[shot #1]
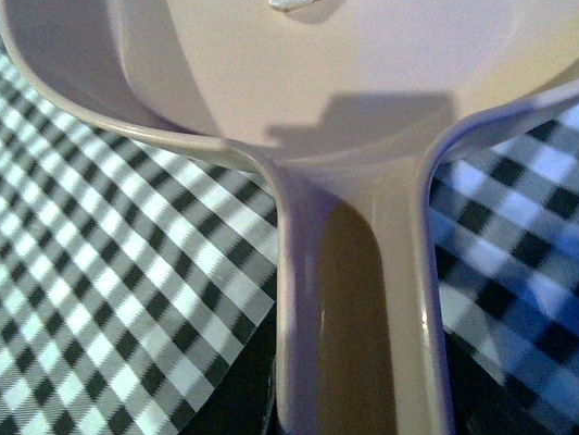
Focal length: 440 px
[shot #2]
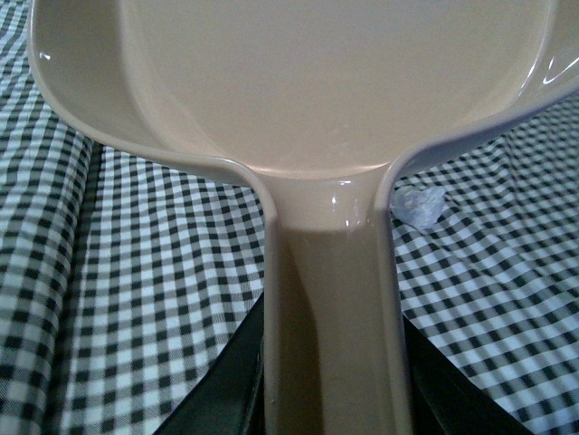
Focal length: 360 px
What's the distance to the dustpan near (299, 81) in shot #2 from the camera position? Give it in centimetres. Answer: 16.1
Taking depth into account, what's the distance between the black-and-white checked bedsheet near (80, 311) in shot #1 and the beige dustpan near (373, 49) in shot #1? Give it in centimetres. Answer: 16.7
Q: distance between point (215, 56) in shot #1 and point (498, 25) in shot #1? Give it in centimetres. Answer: 10.3
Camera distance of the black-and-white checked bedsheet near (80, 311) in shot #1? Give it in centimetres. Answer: 19.8
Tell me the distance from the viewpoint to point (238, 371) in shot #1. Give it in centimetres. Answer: 7.2
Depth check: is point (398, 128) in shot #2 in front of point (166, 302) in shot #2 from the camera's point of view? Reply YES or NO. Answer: YES.
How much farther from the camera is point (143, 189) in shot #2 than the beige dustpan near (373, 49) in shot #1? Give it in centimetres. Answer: 30.2
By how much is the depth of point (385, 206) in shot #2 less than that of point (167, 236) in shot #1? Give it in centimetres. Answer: 11.4
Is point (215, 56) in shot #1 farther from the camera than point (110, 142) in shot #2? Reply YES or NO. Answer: YES.
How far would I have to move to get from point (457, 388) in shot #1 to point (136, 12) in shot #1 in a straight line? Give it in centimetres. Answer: 18.2
